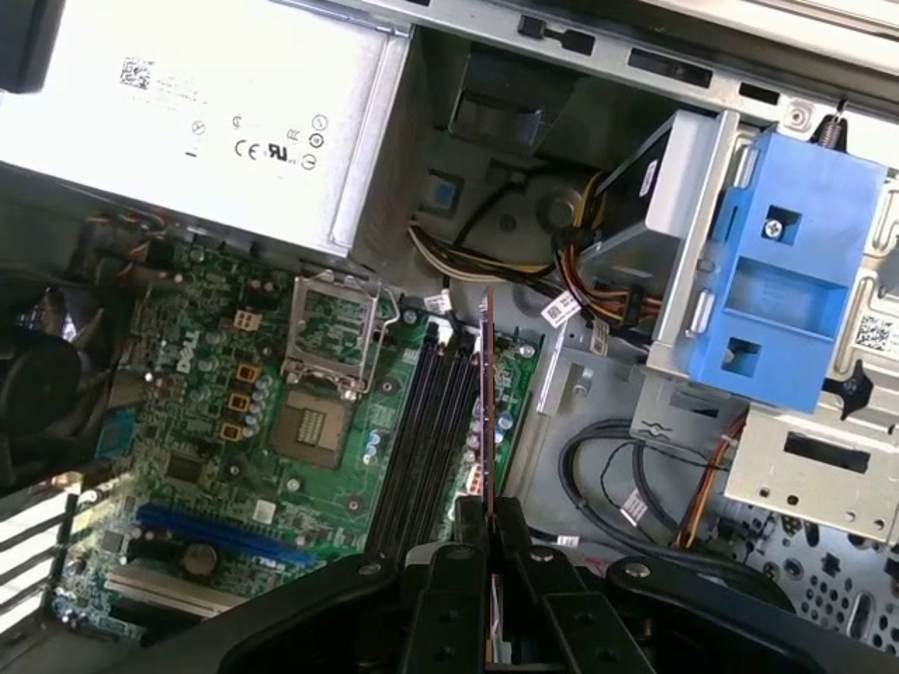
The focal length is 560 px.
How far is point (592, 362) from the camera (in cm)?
33.8
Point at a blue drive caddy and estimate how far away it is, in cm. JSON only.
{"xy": [767, 281], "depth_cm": 17.9}
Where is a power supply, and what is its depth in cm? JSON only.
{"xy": [198, 113], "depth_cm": 18.5}
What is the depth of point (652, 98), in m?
0.183
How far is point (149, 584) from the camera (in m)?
0.327
